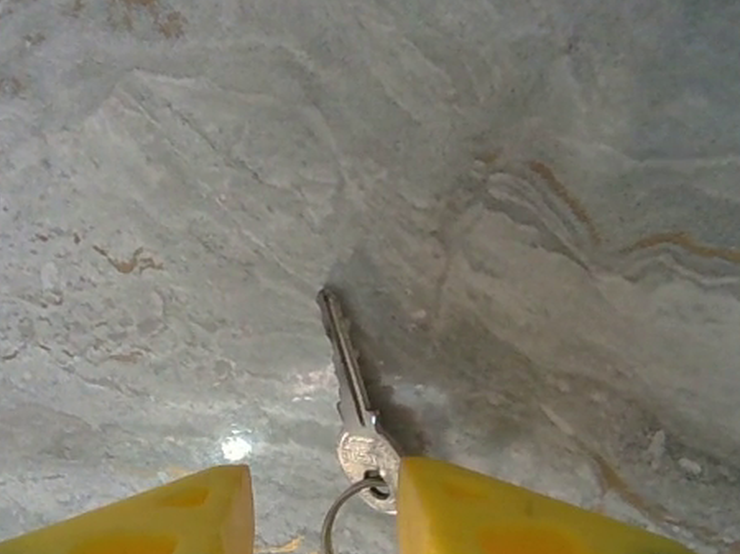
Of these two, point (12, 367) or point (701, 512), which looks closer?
point (701, 512)

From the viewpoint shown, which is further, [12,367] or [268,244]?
[12,367]

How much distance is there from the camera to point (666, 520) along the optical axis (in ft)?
0.33

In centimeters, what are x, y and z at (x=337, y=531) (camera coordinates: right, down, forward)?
(-0.6, 4.9, 12.5)

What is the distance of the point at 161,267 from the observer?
117 mm

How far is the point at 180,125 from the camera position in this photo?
10.5 cm

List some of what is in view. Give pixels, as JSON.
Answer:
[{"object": "wire ring", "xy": [326, 541]}]

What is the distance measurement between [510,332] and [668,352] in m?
0.02

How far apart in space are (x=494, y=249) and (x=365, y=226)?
20 mm

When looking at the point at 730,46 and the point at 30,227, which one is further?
the point at 30,227

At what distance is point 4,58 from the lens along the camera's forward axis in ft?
0.37

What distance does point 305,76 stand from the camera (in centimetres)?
9.5

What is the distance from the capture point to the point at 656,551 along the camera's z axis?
6.8 cm

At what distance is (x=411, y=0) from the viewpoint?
0.282ft

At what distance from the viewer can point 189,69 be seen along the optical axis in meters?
0.10

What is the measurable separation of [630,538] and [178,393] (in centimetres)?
8.7

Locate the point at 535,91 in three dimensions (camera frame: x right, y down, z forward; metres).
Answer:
(0.022, -0.024, 0.085)

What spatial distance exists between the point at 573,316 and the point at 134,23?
0.08 metres
